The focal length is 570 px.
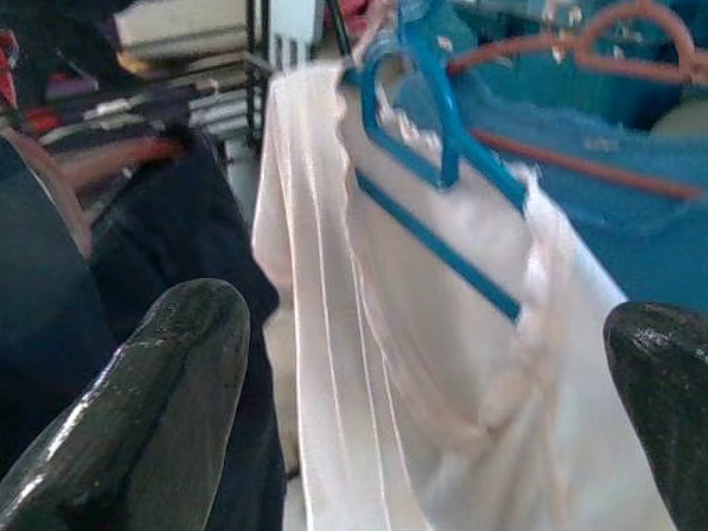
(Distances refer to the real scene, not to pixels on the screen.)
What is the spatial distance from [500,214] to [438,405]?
0.148 metres

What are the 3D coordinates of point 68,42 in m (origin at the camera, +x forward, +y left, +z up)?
(1.011, 0.488, 0.384)

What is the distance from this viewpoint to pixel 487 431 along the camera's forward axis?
0.332 meters

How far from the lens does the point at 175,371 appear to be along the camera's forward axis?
0.236 feet

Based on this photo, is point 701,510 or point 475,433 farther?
point 475,433

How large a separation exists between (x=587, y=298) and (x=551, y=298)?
17mm

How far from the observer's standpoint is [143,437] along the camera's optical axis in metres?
0.063

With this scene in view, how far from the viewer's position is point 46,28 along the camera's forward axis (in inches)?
38.27

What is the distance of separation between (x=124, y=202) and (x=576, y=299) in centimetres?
20.8

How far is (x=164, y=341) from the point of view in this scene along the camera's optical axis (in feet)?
0.255

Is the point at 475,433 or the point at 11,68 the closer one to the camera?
the point at 475,433

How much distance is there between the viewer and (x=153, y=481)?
6.5 centimetres

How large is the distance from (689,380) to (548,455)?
0.760 ft

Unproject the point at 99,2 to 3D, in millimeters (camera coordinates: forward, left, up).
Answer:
(957, 413, 430)

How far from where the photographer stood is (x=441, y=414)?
0.366 meters

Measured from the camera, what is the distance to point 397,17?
0.290 metres

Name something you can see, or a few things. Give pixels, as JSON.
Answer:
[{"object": "blue hanger", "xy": [430, 178]}]

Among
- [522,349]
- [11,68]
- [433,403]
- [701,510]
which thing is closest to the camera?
[701,510]
